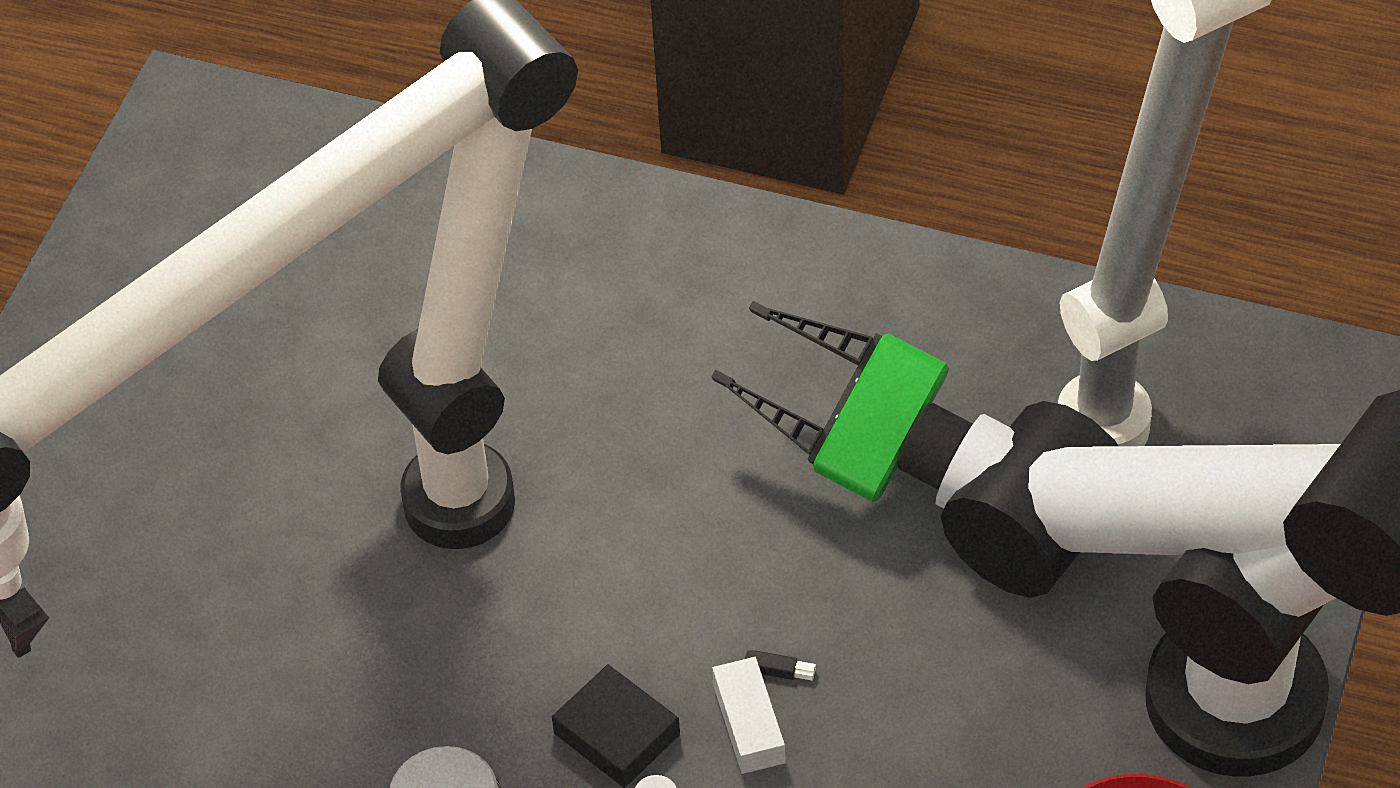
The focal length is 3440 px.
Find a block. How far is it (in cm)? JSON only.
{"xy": [748, 715], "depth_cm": 269.7}
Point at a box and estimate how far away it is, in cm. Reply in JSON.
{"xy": [616, 725], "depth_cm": 269.7}
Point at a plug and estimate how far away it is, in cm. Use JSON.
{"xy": [782, 666], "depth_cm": 274.2}
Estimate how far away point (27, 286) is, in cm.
302.5
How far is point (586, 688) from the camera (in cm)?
271.8
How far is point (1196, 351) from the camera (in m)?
2.933
